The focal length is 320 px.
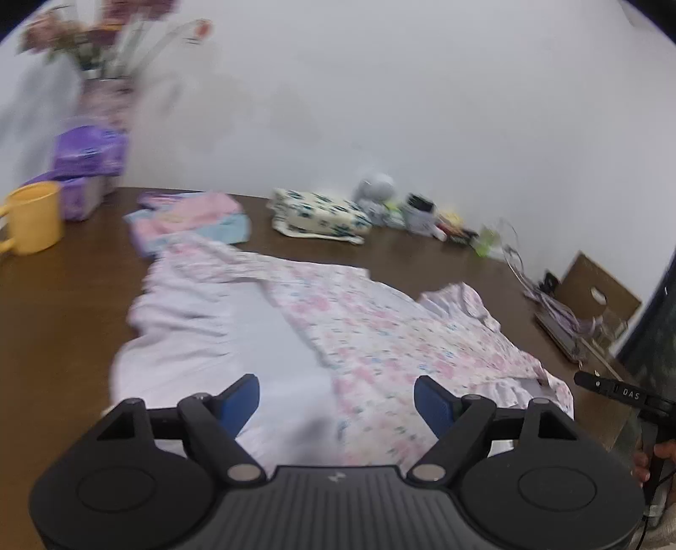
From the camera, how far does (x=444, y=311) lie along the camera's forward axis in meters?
0.455

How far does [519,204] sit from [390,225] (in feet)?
2.198

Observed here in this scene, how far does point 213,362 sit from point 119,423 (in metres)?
0.183

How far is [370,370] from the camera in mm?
313

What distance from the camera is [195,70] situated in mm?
471

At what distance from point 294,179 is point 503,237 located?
728 mm

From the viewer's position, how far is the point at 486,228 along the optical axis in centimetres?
91.2

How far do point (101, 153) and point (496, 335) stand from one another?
27.33 inches

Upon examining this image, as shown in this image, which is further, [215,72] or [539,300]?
[539,300]

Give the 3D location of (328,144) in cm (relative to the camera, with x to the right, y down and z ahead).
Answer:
(-2.4, -39.6, 69.7)

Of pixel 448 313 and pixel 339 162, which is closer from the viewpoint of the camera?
pixel 448 313

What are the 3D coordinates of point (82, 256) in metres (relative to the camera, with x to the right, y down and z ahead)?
(-0.336, -0.066, 0.309)

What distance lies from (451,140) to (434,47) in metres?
0.294

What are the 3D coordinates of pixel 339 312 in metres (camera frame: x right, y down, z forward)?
(0.002, 0.008, 0.386)

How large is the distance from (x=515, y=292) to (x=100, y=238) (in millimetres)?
894

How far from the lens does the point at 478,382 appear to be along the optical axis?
354mm

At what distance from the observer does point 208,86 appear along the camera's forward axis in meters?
0.507

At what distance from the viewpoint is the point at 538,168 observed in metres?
0.990

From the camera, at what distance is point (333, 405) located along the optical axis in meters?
0.262

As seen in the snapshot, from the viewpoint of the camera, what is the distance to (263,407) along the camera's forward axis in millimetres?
236

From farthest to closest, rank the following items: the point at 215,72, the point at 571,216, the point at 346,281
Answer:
the point at 571,216, the point at 215,72, the point at 346,281

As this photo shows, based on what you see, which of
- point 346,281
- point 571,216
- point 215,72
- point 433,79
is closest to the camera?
point 346,281
